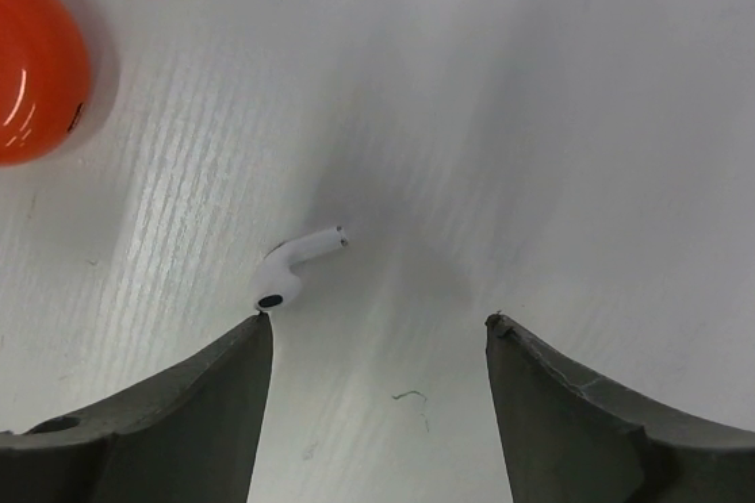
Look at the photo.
In the camera view, does sliding the red disc toward the white earbud near column 275, row 287 mean moving it right or left?
Options: left | right
Answer: right
Would sliding the white earbud near column 275, row 287 a little leftward in the image bring it nearer to the red disc?
Options: no | yes
Answer: yes
Reading the photo row by row from the bottom, which of the white earbud near column 275, row 287 or the red disc would you reach first?
Options: the white earbud | the red disc
Answer: the white earbud
In top-left-origin pixel coordinates, is the y of the red disc minus the y of the white earbud near column 275, row 287 positive or negative?
Options: negative | positive
Answer: negative
